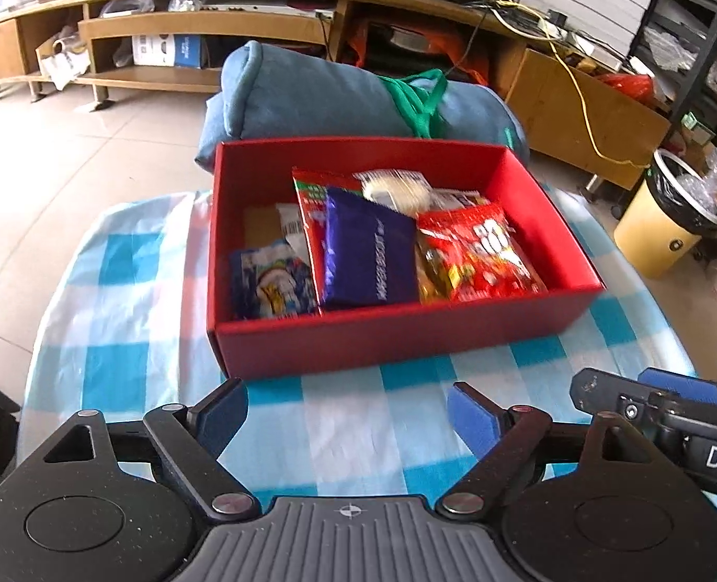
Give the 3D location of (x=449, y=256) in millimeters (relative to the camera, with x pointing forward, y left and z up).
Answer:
(292, -69, 26)

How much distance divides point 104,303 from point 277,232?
0.16 metres

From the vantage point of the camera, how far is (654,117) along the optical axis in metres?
0.68

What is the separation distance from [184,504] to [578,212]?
0.50 metres

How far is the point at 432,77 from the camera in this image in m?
0.42

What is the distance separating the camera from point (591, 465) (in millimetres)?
65

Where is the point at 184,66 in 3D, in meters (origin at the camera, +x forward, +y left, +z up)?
(0.847, 0.460, 0.606)

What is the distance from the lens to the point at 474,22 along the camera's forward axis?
673mm

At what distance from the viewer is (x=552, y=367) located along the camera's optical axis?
0.30 meters

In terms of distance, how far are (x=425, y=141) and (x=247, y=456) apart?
0.994ft

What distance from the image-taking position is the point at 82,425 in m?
0.07

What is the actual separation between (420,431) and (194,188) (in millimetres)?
702

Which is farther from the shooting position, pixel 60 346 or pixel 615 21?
pixel 615 21

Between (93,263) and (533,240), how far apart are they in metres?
0.40

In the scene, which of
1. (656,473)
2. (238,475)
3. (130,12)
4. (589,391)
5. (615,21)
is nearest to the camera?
(656,473)

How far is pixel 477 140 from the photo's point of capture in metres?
0.42

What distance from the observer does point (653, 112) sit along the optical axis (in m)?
0.67

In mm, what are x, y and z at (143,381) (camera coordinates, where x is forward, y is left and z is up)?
(243, 152, -64)

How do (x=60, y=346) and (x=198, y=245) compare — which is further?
(x=198, y=245)

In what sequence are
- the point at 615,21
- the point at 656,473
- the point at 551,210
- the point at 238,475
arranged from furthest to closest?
the point at 615,21
the point at 551,210
the point at 238,475
the point at 656,473

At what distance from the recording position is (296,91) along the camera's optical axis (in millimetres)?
331

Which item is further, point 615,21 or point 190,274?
point 615,21

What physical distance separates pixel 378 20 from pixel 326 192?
28.48 inches
